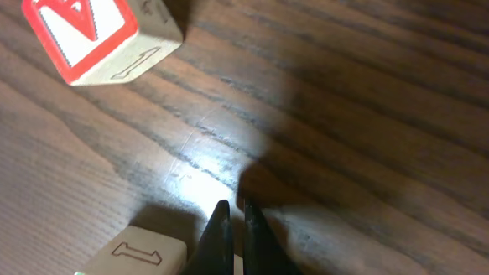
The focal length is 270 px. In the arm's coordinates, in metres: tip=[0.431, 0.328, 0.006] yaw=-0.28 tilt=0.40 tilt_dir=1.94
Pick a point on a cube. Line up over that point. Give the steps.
Cube: at (102, 23)
Where the gripper would land: (236, 209)
Error right in the picture ≈ -0.029 m
Error up in the picture ≈ 0.064 m
Picture right, in the arm's axes = (cos(yaw), sin(yaw)) = (cos(-0.28), sin(-0.28)) = (0.961, -0.276)
Picture up, in the arm's axes = (-sin(yaw), cos(yaw)) = (0.276, 0.961)
Move = error right × picture right + error up × picture up = -0.029 × (0.961, -0.276) + 0.064 × (0.276, 0.961) = (-0.010, 0.070) m
Target = tip + move = (0.431, 0.328) + (-0.010, 0.070) = (0.421, 0.398) m
Length of the move = √((-0.010)² + 0.070²) = 0.071 m
Lined up already (within 0.02 m)? 0.071 ≥ 0.02, so no
